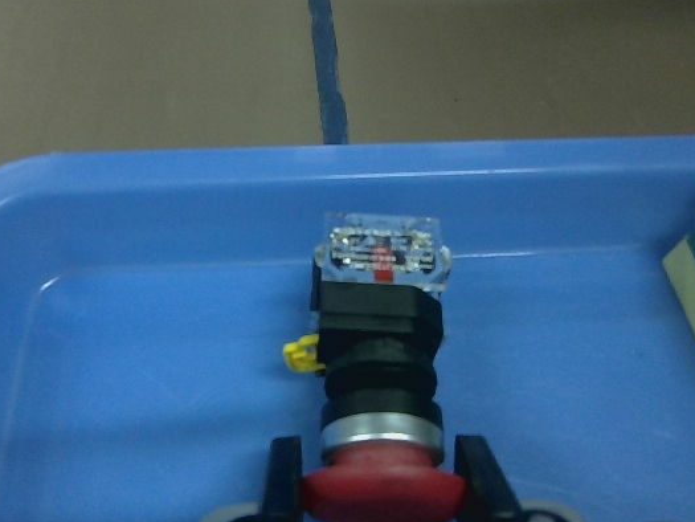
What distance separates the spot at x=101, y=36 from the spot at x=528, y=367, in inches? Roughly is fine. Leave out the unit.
8
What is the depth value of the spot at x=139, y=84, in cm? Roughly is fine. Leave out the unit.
24
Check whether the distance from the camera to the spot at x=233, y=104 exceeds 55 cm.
no
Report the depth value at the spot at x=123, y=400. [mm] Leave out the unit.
172
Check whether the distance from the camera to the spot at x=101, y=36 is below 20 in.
yes
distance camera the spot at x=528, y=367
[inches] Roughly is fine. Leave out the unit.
7
